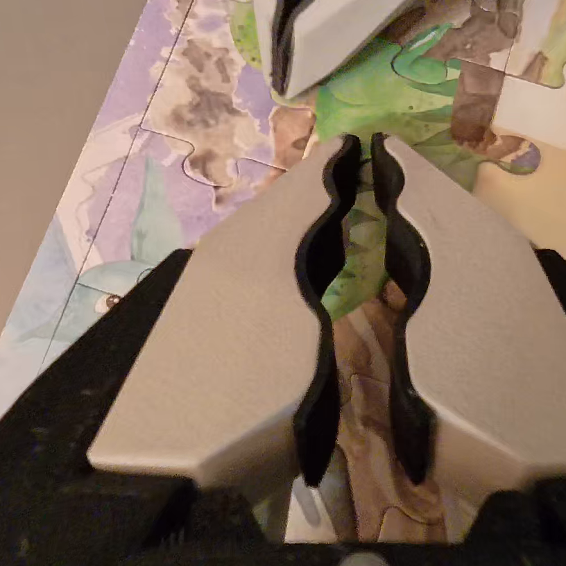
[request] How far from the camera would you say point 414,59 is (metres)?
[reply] About 0.149m.
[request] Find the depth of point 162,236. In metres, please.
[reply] About 0.158m.
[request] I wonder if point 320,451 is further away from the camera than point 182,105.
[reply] No.
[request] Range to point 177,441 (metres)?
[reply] About 0.073m.
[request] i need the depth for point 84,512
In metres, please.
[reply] About 0.068m.
